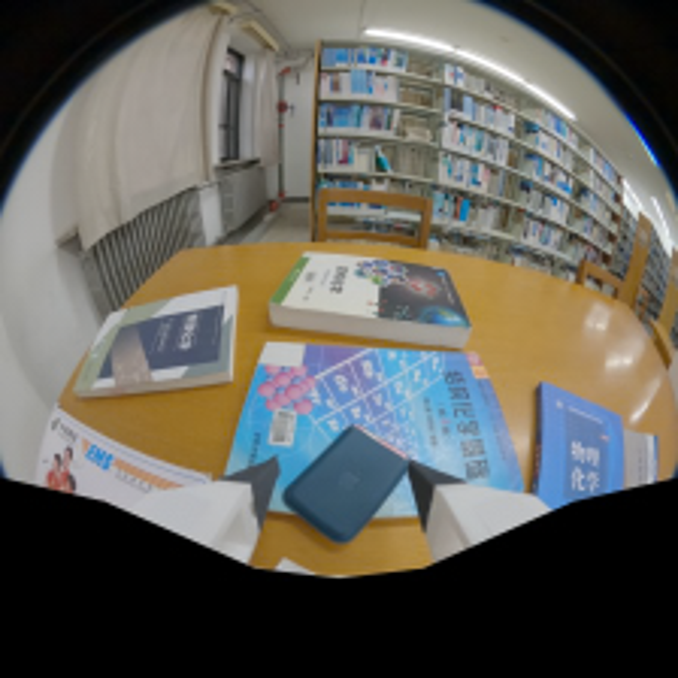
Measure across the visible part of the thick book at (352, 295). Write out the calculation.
Physical size ≈ 26.1 cm
Endpoints: (278, 286), (465, 309)
Size in pixels = √((465 - 278)² + (309 - 286)²) = 188 px
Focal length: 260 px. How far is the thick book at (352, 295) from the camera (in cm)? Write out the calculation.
Depth = focal length × physical size / size in pixels = 260 × 26.1 / 188 = 36.1 cm
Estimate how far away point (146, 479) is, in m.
0.170
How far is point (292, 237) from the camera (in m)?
2.694
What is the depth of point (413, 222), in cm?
218.3
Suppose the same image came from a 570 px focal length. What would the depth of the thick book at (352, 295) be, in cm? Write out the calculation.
Depth = focal length × physical size / size in pixels = 570 × 26.1 / 188 = 79.1 cm
